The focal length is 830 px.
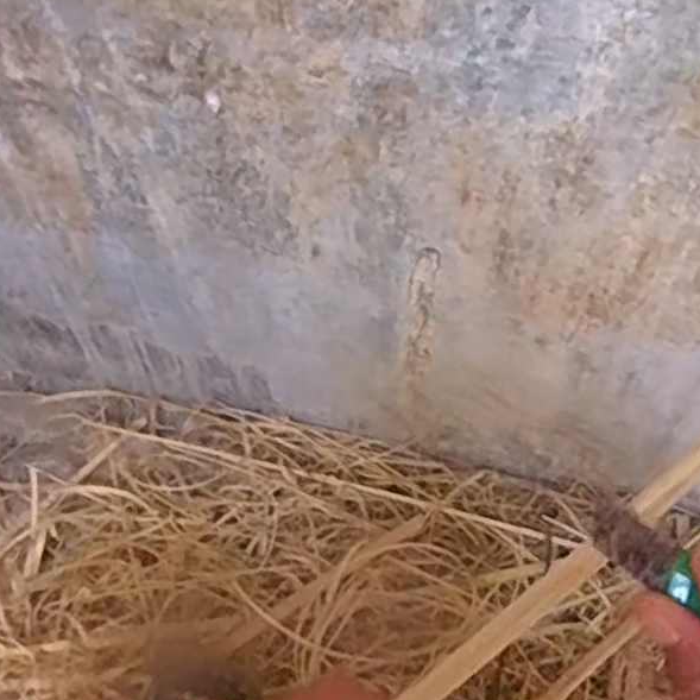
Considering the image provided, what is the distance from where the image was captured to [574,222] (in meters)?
0.693

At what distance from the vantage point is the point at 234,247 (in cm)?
84.3

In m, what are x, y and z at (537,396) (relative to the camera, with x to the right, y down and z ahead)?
(0.208, 0.051, 0.908)

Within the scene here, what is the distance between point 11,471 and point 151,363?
23.1 centimetres

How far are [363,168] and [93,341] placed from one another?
505mm

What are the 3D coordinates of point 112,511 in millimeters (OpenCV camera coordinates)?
(-287, 196, 998)

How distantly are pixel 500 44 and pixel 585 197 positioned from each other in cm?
15.0

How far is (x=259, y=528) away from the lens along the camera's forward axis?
96.2 cm

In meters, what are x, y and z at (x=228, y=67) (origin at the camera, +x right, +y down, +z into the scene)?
(-0.095, -0.222, 0.664)

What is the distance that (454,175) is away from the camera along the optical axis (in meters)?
0.687

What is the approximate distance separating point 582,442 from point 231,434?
442 mm

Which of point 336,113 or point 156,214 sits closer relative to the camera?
point 336,113

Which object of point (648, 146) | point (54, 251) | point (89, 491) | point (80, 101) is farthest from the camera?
point (89, 491)

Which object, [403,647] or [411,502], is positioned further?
[411,502]

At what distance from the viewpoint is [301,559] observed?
0.929 metres

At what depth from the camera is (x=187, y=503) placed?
0.998 metres

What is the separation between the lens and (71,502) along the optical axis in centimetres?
101.1

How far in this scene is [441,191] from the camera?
707 millimetres

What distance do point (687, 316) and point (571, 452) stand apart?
0.903 feet

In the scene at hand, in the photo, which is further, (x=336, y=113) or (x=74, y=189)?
(x=74, y=189)

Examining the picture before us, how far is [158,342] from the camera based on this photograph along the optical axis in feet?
3.324

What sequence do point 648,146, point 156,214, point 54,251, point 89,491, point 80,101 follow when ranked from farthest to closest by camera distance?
1. point 89,491
2. point 54,251
3. point 156,214
4. point 80,101
5. point 648,146

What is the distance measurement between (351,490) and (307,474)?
6.2 cm
